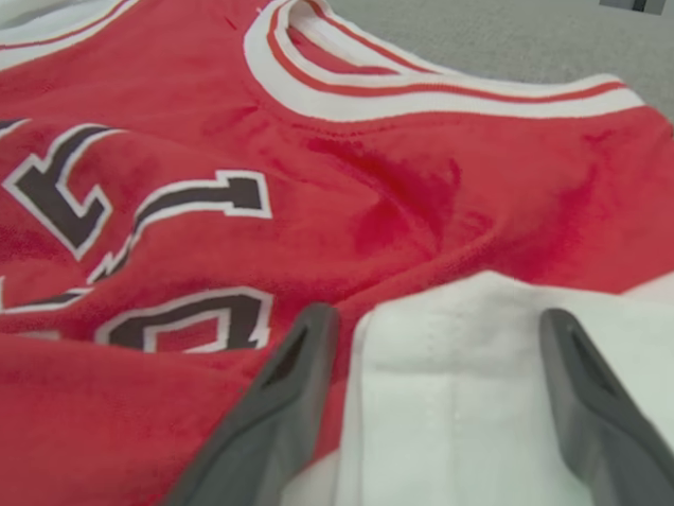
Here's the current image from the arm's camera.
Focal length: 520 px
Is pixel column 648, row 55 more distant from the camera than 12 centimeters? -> yes
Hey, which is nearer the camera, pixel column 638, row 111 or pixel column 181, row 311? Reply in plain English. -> Pixel column 181, row 311 is nearer the lens.
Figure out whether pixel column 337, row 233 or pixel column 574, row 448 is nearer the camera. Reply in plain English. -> Should be pixel column 574, row 448.
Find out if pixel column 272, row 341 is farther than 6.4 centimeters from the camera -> yes
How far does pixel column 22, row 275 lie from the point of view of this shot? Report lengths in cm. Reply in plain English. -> I'd estimate 14.3 centimeters.
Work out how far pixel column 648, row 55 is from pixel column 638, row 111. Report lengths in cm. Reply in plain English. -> My estimate is 8.9 centimeters.
